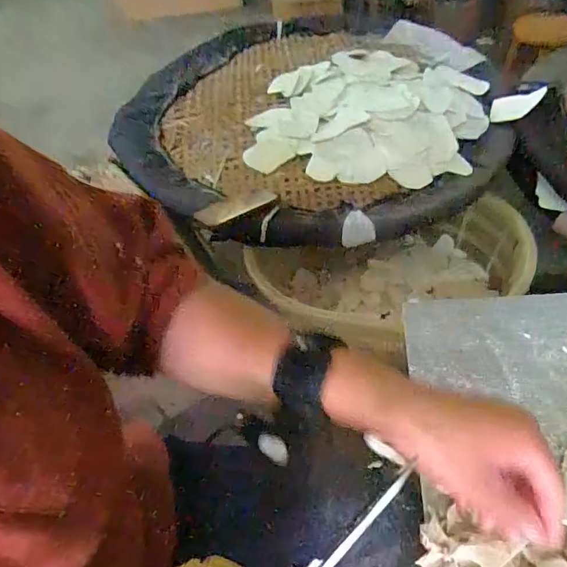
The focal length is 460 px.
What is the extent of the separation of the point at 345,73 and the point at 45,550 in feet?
4.07

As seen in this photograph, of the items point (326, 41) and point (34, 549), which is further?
point (326, 41)

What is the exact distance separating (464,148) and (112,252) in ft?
3.02

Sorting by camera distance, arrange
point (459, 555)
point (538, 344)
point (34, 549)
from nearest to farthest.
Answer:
point (34, 549)
point (459, 555)
point (538, 344)

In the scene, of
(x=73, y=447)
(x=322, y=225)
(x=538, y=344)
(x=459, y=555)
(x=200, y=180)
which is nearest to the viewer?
(x=73, y=447)

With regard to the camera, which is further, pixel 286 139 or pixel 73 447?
pixel 286 139

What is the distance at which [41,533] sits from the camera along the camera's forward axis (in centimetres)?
20.7

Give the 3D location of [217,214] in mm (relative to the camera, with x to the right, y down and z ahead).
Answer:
(-118, -129, 928)

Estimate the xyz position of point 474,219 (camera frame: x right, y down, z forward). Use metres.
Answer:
(0.454, -0.150, 1.043)

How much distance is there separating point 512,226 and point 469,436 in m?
0.86

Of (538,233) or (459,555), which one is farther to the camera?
(538,233)

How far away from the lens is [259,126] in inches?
45.42

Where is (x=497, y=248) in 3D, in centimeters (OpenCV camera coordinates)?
(50.9, -8.3, 103.4)

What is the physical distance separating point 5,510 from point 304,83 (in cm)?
117.9

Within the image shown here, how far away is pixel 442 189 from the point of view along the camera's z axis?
3.211 ft

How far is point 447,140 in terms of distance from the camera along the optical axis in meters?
1.01

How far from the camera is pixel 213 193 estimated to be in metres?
1.05

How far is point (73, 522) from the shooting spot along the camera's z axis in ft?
0.72

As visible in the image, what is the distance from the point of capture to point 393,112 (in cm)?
100.9

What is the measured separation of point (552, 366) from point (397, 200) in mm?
583

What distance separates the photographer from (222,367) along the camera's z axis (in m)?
0.31

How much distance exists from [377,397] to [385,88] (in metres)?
1.00

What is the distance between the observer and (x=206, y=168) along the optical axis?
1.09 meters
